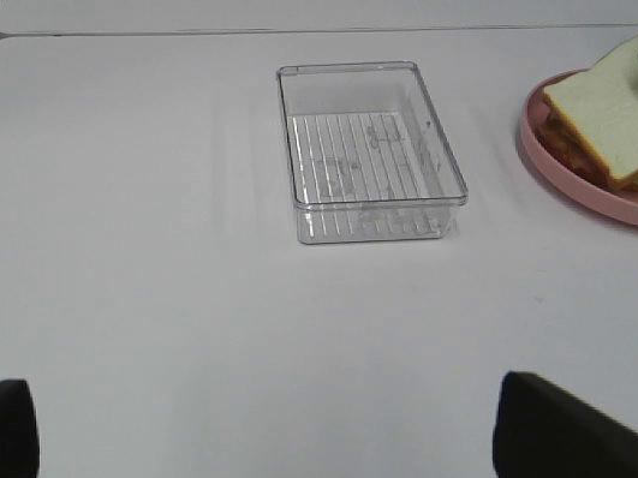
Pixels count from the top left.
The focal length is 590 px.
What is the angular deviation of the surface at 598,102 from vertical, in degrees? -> 73 degrees.
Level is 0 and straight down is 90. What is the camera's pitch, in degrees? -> 47 degrees.
